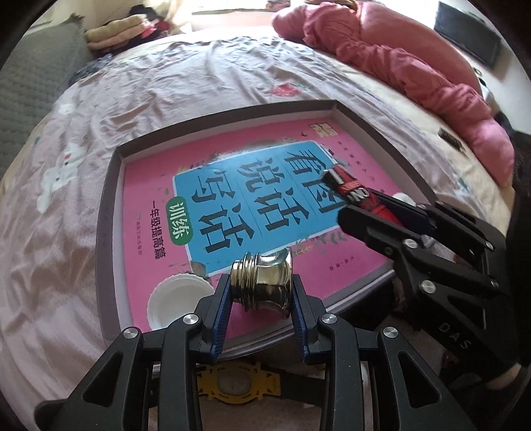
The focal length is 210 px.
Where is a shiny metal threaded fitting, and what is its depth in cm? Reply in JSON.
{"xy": [265, 285], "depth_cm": 10.3}
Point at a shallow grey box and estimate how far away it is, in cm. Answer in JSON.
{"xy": [113, 186], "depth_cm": 16.3}
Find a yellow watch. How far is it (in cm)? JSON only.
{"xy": [232, 381], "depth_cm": 11.0}
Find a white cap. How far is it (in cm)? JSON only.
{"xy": [176, 298], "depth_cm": 11.6}
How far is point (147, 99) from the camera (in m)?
0.290
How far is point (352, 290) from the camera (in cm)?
14.0
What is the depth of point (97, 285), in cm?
10.3
